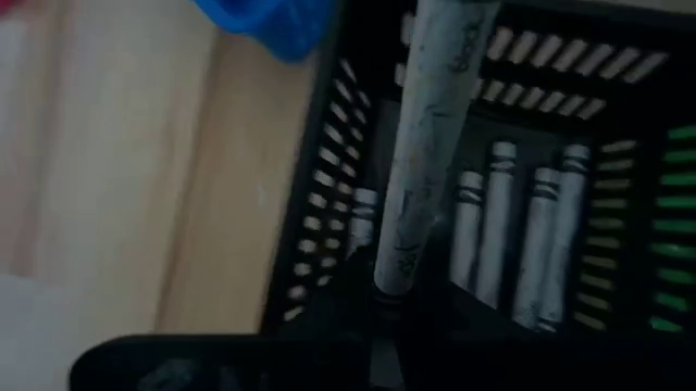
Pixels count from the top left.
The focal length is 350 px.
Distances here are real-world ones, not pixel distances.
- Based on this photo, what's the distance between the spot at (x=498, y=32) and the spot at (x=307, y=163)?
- 2.6 inches.
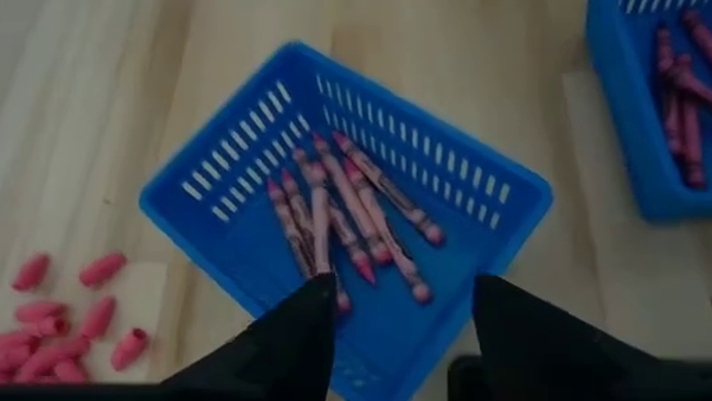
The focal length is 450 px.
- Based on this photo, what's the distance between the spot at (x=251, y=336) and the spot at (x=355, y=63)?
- 9.8 inches.
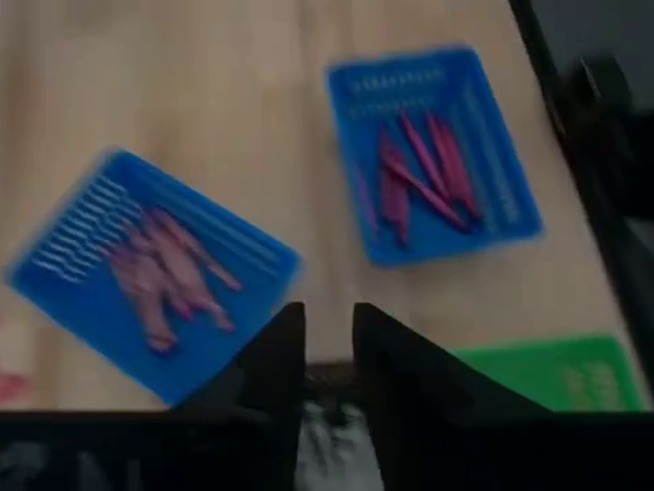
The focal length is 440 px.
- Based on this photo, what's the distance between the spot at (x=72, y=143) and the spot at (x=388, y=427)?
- 14.6 inches.
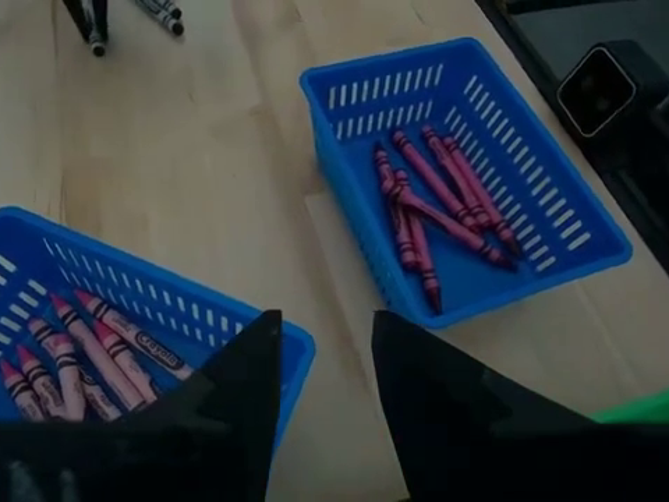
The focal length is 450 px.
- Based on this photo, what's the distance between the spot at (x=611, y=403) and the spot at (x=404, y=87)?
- 8.2 inches.
